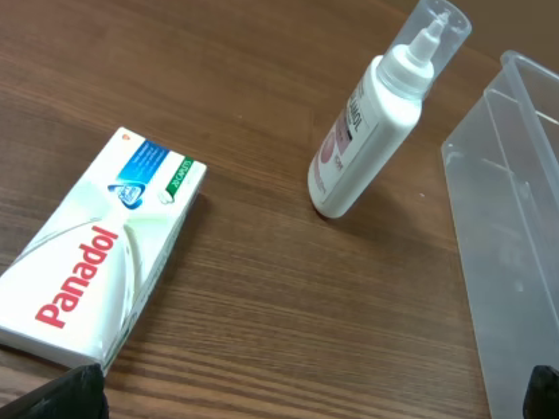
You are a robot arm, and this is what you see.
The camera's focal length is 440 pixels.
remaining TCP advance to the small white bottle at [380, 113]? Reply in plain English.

The axial distance from the jaws to the small white bottle at [380, 113] is 16.6 cm.

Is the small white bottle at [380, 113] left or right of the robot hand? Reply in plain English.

Compared with the jaws, the small white bottle at [380, 113] is off to the right.

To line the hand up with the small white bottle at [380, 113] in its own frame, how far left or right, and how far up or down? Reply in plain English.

In the gripper's frame, pointing the fingers straight at the small white bottle at [380, 113] calls for a shift of 3.4 cm to the right and 2.7 cm up.

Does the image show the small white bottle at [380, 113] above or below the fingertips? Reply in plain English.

In the image, the small white bottle at [380, 113] is above the fingertips.

